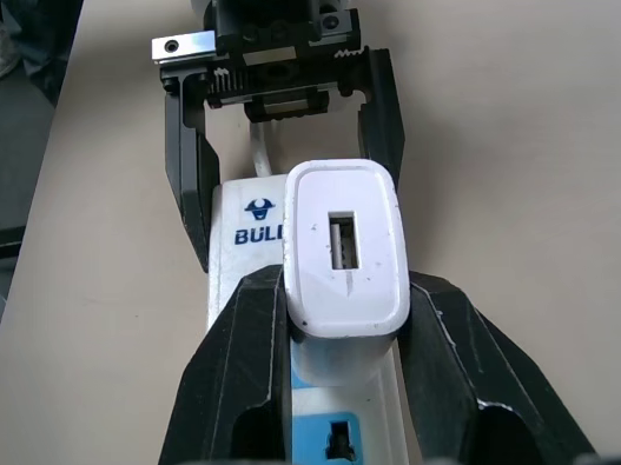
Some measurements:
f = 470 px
**Question:** Relative to the camera, is the spot at pixel (46, 289) nearer than the white charger near (345, 247)?
1) Yes
2) No
**Answer:** 2) No

**Question:** Relative to the camera, is the spot at pixel (384, 394) nearer than the spot at pixel (101, 80)?
1) No
2) Yes
**Answer:** 2) Yes

**Question:** Relative to the camera, is the spot at pixel (107, 178) nearer than the spot at pixel (211, 233)?
1) No
2) Yes
**Answer:** 1) No

**Question:** Relative to the camera, is the spot at pixel (488, 74) nearer than the spot at pixel (27, 298)?
1) Yes
2) No
**Answer:** 2) No

**Question:** Tell me how far it is between the white charger near (345, 247) and the spot at pixel (488, 74).
1) 35.0 centimetres
2) 4.6 centimetres
3) 9.0 centimetres
4) 17.7 centimetres
**Answer:** 4) 17.7 centimetres

